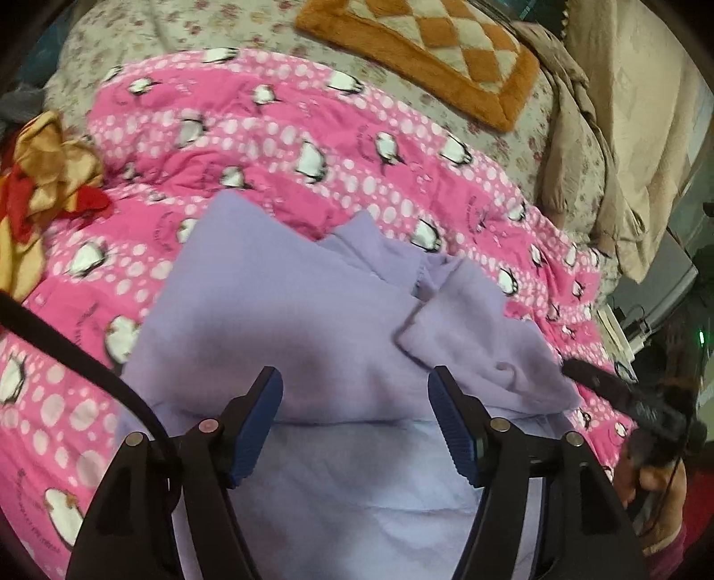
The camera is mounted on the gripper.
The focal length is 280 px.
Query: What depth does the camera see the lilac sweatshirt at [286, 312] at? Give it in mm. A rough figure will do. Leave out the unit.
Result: 176
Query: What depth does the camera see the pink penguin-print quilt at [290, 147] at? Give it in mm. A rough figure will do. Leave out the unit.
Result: 282
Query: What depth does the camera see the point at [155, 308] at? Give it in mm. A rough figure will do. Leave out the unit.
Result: 138
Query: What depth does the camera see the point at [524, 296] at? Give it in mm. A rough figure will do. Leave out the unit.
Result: 432
